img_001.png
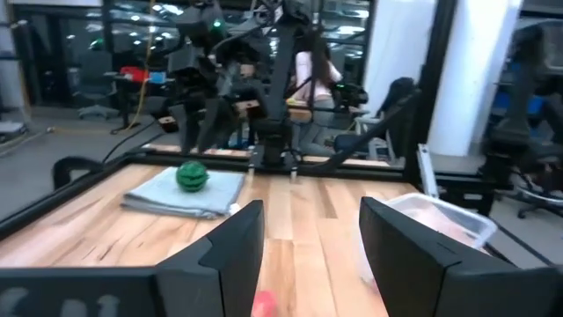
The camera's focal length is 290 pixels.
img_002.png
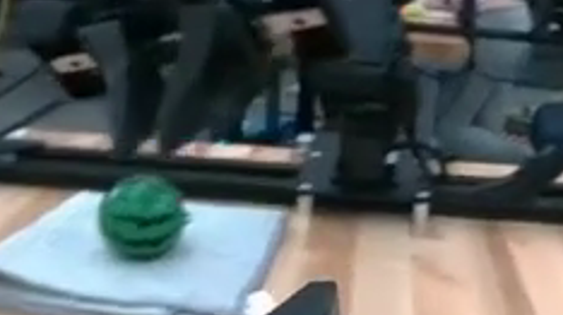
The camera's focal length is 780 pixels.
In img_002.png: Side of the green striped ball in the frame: left.
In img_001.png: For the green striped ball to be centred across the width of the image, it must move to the right.
